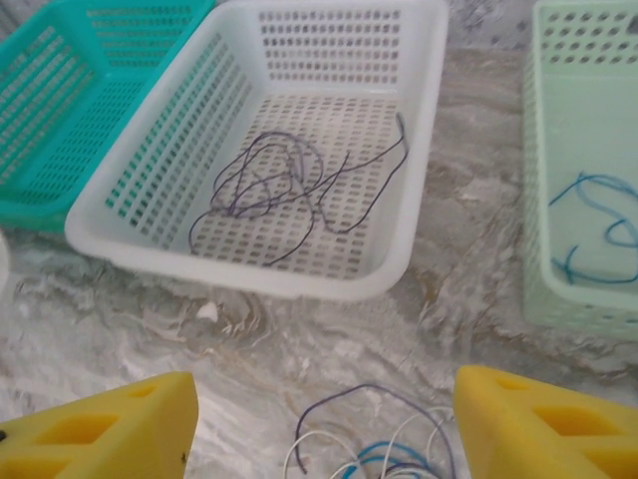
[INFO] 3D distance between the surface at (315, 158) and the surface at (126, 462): 38.8 cm
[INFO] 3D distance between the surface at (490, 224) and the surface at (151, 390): 34.3 cm
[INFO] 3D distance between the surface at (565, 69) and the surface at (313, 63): 28.7 cm
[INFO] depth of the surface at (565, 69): 43.2 cm
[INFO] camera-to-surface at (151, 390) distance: 8.0 cm
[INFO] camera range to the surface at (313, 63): 47.2 cm
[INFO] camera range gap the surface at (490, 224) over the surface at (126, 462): 29.6 cm
